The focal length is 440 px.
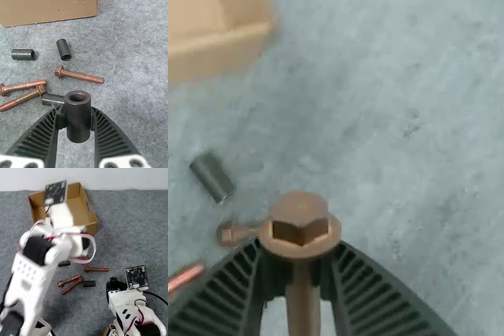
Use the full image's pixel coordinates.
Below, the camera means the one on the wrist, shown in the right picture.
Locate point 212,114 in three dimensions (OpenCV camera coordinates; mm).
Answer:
(-94, -41, 331)

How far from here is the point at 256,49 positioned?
312mm

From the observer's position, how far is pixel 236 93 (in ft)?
1.121

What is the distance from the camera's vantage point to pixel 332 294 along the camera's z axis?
103mm

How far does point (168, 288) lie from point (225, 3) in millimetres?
218

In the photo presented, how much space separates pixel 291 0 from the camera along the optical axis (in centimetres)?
37.6

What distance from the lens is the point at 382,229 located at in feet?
1.217

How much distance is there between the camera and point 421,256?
382 millimetres

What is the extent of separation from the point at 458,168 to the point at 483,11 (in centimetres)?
17.7

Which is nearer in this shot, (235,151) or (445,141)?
(235,151)

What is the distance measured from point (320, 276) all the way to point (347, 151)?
266 mm

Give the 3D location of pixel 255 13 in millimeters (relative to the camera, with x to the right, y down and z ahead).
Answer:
(-57, -109, 310)

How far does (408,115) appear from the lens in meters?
0.403

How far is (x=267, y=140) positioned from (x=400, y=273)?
0.516 ft

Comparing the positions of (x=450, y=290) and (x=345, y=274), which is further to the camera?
(x=450, y=290)

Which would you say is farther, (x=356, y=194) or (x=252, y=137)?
(x=356, y=194)

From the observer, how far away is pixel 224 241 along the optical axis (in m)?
0.304
